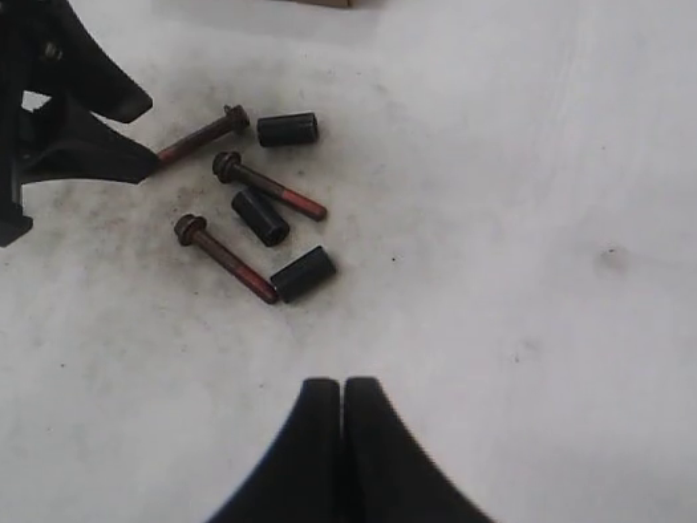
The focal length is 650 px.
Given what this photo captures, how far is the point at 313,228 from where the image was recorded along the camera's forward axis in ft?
1.22

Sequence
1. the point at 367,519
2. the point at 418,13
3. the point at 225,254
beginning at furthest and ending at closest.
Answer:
the point at 418,13
the point at 225,254
the point at 367,519

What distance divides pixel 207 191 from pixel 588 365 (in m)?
0.23

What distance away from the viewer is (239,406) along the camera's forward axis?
0.34m

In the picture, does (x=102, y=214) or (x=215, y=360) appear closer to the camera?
(x=215, y=360)

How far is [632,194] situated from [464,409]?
0.14 metres

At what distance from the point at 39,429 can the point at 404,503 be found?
339 mm

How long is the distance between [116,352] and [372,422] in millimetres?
302

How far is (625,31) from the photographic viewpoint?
37.9 centimetres

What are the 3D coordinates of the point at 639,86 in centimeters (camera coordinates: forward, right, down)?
(36.6, 16.3, -9.8)

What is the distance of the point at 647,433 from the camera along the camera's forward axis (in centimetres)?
30.7

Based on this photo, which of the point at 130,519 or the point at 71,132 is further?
the point at 130,519

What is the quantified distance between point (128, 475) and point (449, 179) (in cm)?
23.4

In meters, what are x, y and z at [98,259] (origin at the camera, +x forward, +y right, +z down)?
(0.389, -0.150, -0.001)

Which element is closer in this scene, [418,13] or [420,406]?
[420,406]

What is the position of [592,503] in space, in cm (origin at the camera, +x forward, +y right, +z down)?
(30.1, 11.0, 10.9)

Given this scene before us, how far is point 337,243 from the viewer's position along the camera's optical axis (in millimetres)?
366

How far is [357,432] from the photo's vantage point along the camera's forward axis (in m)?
0.10

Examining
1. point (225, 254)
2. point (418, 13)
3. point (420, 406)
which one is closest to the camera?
point (420, 406)

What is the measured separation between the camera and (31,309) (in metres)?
0.39

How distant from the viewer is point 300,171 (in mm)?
386

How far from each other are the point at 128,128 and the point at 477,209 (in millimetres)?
229

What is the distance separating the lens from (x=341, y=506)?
0.340ft
